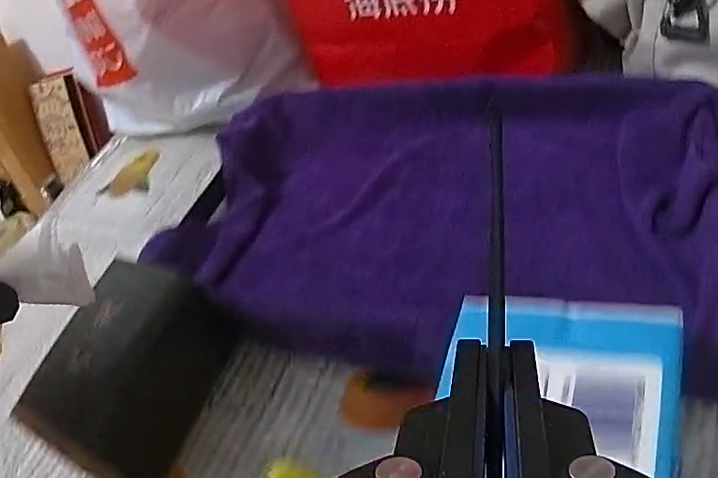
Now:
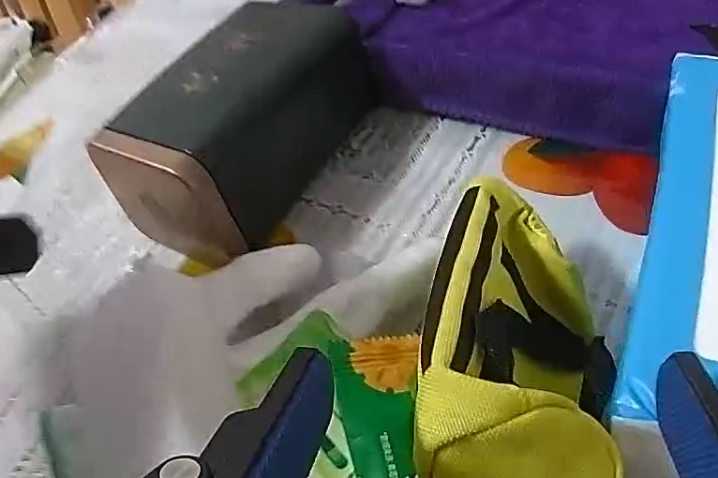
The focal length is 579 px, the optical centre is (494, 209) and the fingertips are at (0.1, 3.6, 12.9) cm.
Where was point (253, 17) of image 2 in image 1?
[116, 282]
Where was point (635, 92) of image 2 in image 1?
[437, 330]
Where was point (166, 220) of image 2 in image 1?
[85, 468]
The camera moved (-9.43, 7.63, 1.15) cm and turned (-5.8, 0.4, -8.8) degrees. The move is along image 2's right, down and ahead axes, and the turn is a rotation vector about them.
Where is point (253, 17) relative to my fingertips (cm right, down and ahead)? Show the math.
Match in image 1: (116, 282)
Lens distortion: too large to triangulate
Depth ~ 26.2 cm
Right of the camera ~ -12.1 cm
Down from the camera ~ -9.7 cm
From the fingertips = (right, down, depth) - fingertips = (-12.1, -9.7, 26.2) - (0.1, 3.6, 12.9) = (-12.2, -13.3, 13.3) cm
Would closing now pinch that exact spot? no
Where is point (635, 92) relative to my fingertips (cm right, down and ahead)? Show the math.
Match in image 1: (437, 330)
Lens distortion: small
Corrected for the turn = (437, 330) rotated by (5.8, -0.4, 8.8) degrees = (421, 260)
Disparity in x = 421 - 635 = -214 px
Pixels from centre = 421 - 494 = -73 px
Depth = (focal length * move right - pixels from centre * move ahead) / disparity = (579 * (-9.43) - (-73) * 1.15) / (-214) = (-5459.97 - (-83.95)) / (-214) = -5376.02 / (-214) = 25.1 cm
Right of the camera ~ 6.3 cm
Down from the camera ~ -5.3 cm
From the fingertips = (right, down, depth) - fingertips = (6.3, -5.3, 25.1) - (0.1, 3.6, 12.9) = (6.2, -8.9, 12.2) cm
Would closing now pinch that exact spot? no
